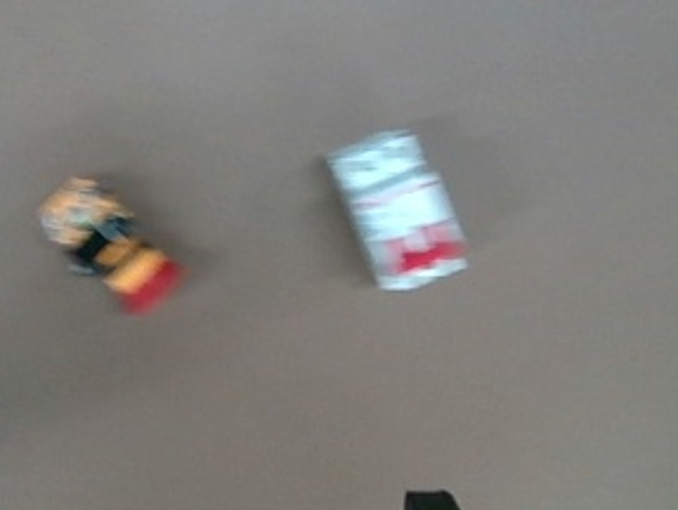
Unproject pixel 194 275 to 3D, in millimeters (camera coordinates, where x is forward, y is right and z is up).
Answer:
(521, -83, -11)

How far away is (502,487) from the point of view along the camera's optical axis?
1.917 feet

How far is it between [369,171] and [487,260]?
0.108 m

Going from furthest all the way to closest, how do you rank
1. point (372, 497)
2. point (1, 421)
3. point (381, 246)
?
point (372, 497)
point (1, 421)
point (381, 246)

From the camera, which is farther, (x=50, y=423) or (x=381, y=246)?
(x=50, y=423)

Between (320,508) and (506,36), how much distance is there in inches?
11.75

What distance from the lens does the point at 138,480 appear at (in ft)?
1.812

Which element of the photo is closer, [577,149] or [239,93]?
[239,93]

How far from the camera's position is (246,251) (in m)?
0.521

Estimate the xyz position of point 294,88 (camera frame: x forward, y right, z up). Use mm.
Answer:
(500, -25, 92)

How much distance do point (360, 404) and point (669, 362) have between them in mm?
182

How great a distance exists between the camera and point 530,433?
57.6 centimetres

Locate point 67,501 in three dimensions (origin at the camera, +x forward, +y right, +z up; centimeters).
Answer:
(55.0, -16.5, -15.0)

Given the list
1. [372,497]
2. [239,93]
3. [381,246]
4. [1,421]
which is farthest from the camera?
[372,497]

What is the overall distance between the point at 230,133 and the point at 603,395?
0.887ft

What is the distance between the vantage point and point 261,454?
0.558m

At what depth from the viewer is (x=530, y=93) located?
0.518m

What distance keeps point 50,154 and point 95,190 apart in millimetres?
37

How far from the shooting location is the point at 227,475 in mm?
559

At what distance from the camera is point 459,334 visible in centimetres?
55.3

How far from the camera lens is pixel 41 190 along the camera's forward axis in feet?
1.627

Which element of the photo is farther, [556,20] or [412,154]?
[556,20]

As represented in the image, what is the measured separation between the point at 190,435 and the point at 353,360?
0.107m
